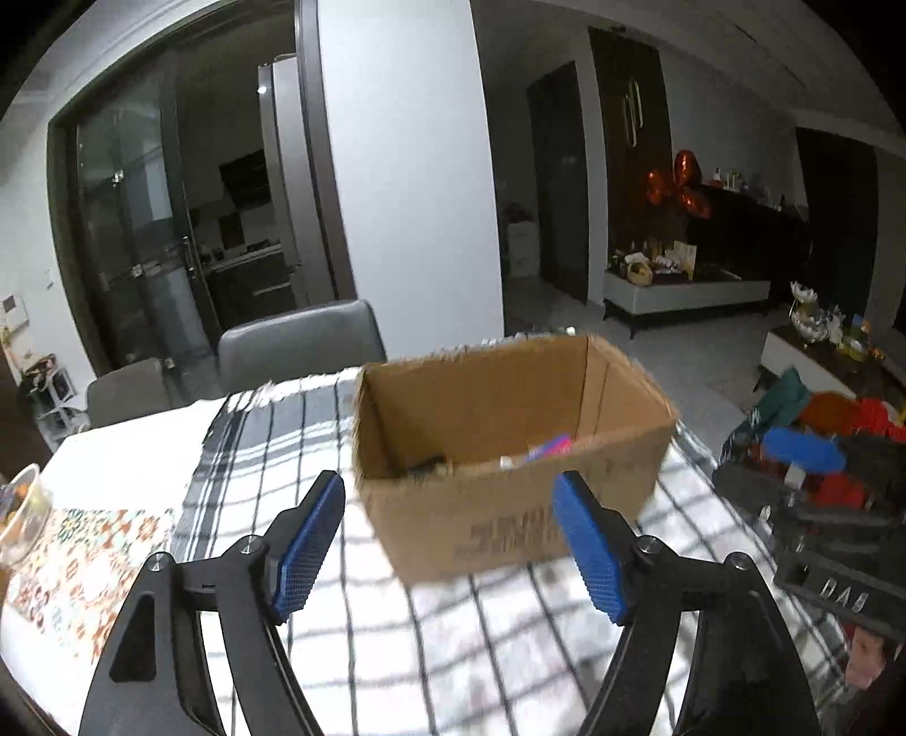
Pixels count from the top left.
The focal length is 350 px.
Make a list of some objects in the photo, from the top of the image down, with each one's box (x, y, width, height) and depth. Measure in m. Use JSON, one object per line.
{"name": "red foil balloon", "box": [673, 149, 29, 38], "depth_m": 1.776}
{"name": "red foil balloon", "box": [647, 169, 26, 37], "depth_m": 1.840}
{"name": "red foil balloon", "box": [677, 187, 34, 32], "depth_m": 1.730}
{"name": "gray chair", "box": [218, 300, 168, 93], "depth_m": 0.667}
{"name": "brown cardboard box", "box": [353, 336, 324, 248], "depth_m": 0.388}
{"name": "checkered tablecloth", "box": [173, 370, 670, 366], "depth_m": 0.215}

